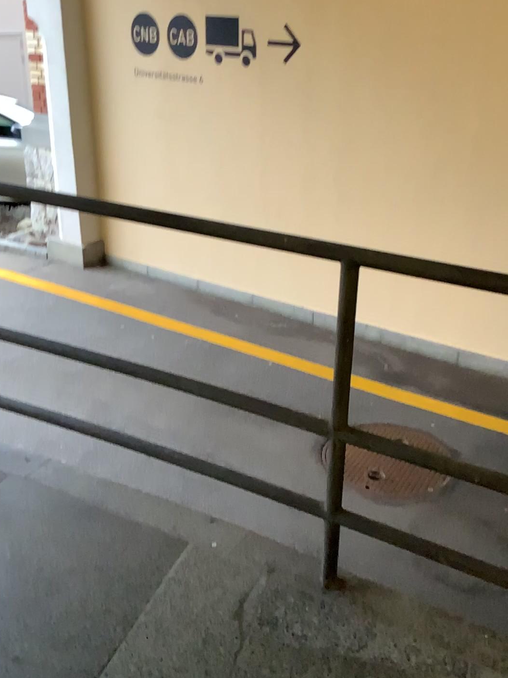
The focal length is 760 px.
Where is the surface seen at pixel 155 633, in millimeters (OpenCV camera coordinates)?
(-240, 722, 1868)

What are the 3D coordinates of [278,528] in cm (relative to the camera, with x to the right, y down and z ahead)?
(11, 86, 343)

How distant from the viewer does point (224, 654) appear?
1.80m

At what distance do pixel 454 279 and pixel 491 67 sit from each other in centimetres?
372

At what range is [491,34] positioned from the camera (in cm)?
469

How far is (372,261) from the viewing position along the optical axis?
5.24 feet

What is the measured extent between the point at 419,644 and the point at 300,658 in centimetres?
30

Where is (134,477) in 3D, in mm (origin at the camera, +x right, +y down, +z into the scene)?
(-591, 688, 3789)

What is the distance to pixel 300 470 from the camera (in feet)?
13.8

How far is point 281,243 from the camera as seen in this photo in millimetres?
1810

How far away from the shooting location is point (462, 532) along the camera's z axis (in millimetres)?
3637

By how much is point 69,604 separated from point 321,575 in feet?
2.19

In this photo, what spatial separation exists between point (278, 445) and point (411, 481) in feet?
2.62

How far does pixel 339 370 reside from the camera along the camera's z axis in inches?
68.7

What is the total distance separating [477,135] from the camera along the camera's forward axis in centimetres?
493

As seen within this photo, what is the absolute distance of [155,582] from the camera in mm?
2037
